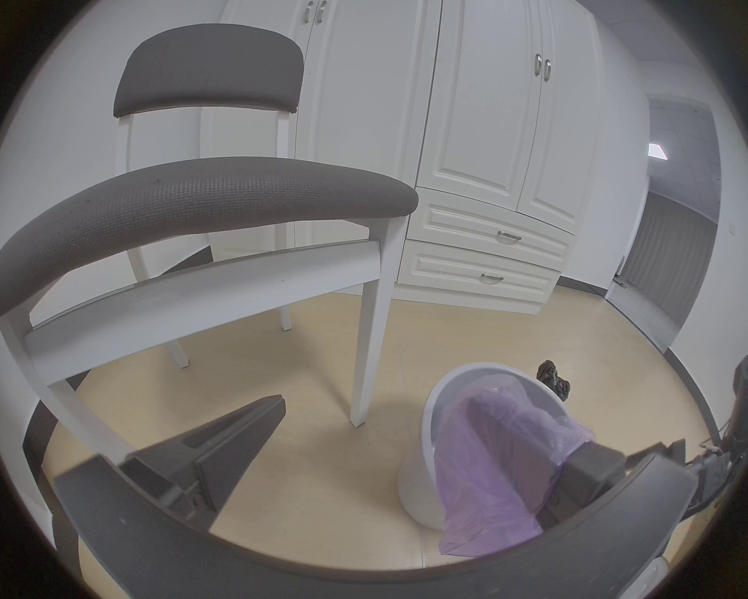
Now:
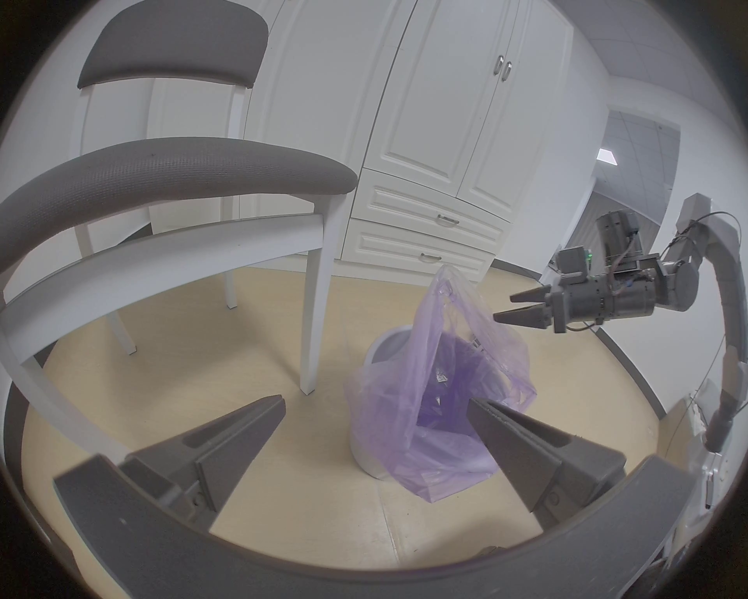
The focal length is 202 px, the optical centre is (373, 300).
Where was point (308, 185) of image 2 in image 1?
[362, 207]
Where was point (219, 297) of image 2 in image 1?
[275, 319]
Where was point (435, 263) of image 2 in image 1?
[497, 283]
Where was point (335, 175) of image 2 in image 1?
[392, 195]
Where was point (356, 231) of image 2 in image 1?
[413, 253]
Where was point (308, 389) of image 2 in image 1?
[358, 421]
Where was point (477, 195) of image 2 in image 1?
[538, 207]
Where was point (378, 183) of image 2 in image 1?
[432, 201]
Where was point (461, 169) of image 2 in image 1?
[518, 181]
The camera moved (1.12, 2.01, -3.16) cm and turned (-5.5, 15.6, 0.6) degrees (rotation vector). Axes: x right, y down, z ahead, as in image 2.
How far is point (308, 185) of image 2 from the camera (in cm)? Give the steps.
Same point in image 1: (362, 207)
Lens distortion: too large to triangulate
Estimated depth ≈ 14.4 cm
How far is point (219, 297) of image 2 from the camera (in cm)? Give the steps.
Same point in image 1: (275, 319)
Lens distortion: too large to triangulate
Estimated depth ≈ 57.0 cm
